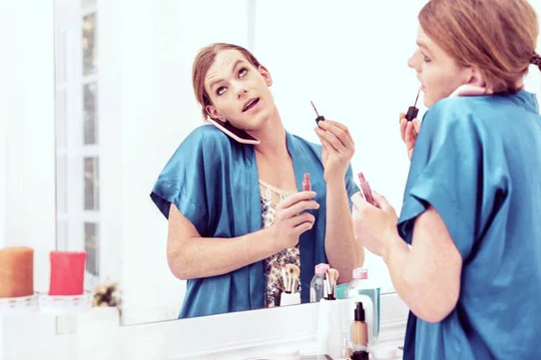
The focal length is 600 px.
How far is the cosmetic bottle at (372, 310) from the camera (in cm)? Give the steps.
Opposite edges: (360, 267), (373, 343)
Actual size ≈ 22.5 cm
Size in the image = sqrt((373 - 360)^2 + (343 - 267)^2) = 77 px
Depth = focal length * actual size / size in the image = 600 * 22.5 / 77 = 175.3 cm
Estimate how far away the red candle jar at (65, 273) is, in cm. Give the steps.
Opposite edges: (67, 251), (67, 295)
Actual size ≈ 9.6 cm
Size in the image = 295 - 251 = 44 px
Depth = focal length * actual size / size in the image = 600 * 9.6 / 44 = 130.9 cm
